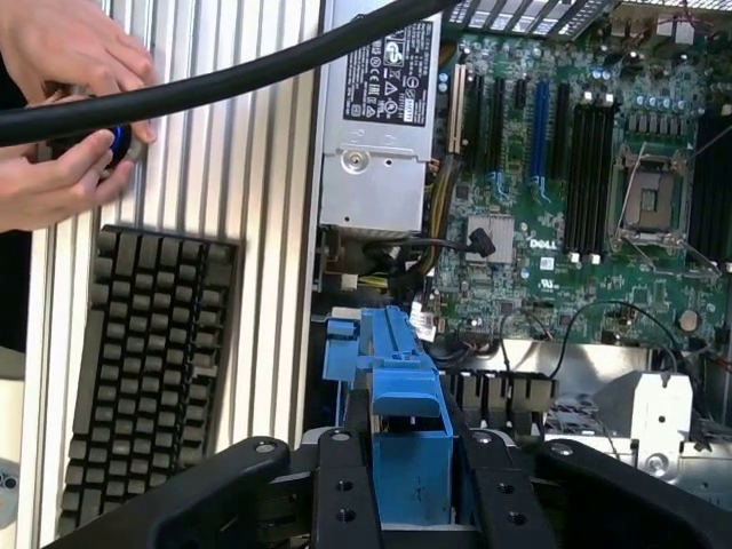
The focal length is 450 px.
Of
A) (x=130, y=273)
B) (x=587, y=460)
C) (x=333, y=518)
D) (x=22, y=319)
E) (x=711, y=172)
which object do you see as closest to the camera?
(x=333, y=518)

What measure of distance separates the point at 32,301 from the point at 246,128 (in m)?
0.27

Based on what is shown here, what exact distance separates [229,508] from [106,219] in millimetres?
426

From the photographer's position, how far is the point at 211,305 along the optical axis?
16.30 inches

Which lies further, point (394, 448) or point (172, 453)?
point (172, 453)

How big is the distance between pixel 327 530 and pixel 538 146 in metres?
0.42

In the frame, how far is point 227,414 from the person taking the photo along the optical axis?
448mm

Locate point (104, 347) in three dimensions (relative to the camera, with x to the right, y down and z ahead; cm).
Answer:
(-23.8, 6.2, 40.6)

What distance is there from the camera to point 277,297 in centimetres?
44.2

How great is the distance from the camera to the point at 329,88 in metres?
0.27

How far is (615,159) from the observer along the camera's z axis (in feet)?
1.42

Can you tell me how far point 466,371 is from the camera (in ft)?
1.23

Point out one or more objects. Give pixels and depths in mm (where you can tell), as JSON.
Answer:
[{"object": "thick black cable", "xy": [229, 77]}, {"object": "blue button", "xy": [118, 140], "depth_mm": 403}, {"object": "power supply", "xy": [378, 113], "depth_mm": 274}, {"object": "keyboard", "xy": [144, 365], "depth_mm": 410}, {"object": "disk", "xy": [396, 365], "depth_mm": 136}, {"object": "motherboard", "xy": [571, 172], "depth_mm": 429}]

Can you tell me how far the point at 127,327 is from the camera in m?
0.41

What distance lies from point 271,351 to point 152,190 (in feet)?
0.64

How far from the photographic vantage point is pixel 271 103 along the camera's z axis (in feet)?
1.45

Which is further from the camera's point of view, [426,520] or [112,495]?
[112,495]

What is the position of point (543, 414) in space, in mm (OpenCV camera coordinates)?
(144, 109, 362)
